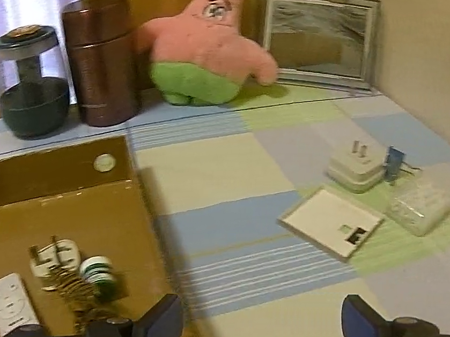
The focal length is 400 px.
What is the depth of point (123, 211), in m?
0.433
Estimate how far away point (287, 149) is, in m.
0.543
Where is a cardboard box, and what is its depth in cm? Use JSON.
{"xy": [7, 209], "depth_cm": 41.7}
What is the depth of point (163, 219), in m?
0.429
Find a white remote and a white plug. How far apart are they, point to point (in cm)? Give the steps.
White remote: pixel (10, 305), depth ≈ 30.4 cm
White plug: pixel (356, 165), depth ≈ 47.3 cm
Gap across the image ≈ 36.8 cm
Depth gap = 47.3 − 30.4 = 16.9 cm
Total distance = √(gap across the image² + depth gap²) = √(36.8² + 16.9²) = 40.5 cm
